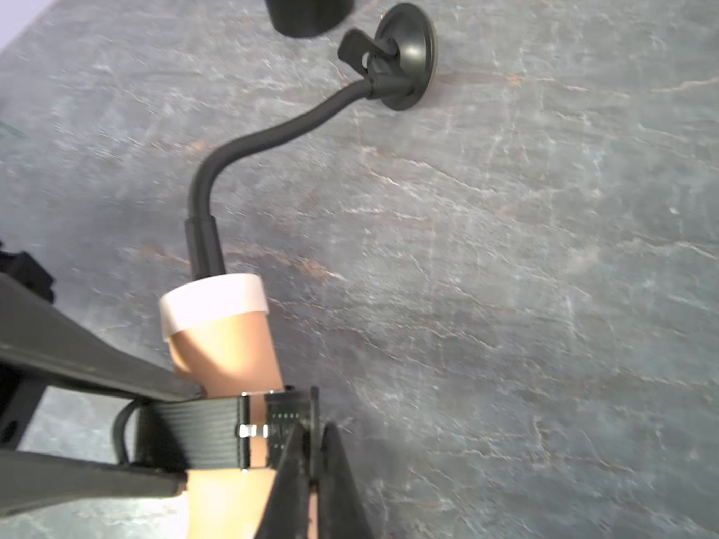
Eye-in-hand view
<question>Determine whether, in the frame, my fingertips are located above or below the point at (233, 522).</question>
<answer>Above.</answer>
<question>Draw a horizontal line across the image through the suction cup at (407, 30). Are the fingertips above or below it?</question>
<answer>Below.</answer>
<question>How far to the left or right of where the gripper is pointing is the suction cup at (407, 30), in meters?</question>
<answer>Right: 0.070m.</answer>
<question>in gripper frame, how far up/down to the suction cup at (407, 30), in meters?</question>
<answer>Up: 0.112m.</answer>
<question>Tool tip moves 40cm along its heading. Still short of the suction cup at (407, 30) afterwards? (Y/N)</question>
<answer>N.</answer>
